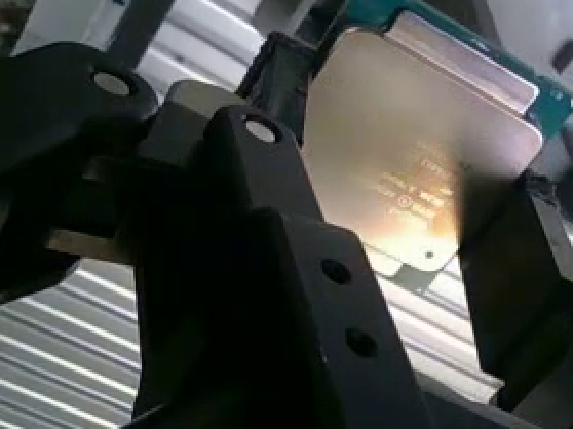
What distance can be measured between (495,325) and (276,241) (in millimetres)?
62

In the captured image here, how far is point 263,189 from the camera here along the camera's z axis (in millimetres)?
97

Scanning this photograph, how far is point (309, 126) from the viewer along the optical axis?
5.52 inches

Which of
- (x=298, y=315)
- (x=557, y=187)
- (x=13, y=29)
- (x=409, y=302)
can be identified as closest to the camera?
(x=298, y=315)

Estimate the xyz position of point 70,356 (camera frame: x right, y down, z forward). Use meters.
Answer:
(-0.142, 0.094, 0.566)

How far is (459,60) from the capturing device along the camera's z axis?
0.13m

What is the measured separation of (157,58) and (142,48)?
2.2cm

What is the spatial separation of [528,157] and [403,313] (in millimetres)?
389

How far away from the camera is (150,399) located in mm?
96

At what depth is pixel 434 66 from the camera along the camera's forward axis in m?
0.13

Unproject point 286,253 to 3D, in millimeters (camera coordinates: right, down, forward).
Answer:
(0, 4, 85)

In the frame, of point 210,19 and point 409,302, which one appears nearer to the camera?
point 210,19

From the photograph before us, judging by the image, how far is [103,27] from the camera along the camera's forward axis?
10.95 inches

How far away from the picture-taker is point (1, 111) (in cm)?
9.4

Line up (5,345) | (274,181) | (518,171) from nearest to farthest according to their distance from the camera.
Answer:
(274,181)
(518,171)
(5,345)

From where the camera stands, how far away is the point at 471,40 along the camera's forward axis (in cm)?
13.1

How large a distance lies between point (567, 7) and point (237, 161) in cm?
34.0

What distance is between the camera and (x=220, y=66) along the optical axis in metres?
0.43

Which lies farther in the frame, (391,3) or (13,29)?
(13,29)

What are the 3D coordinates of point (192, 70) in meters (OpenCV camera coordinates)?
(-0.049, -0.077, 0.435)

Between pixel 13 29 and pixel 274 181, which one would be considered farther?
pixel 13 29

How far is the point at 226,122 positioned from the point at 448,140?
0.05m

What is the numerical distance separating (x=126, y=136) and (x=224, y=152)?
0.01 m
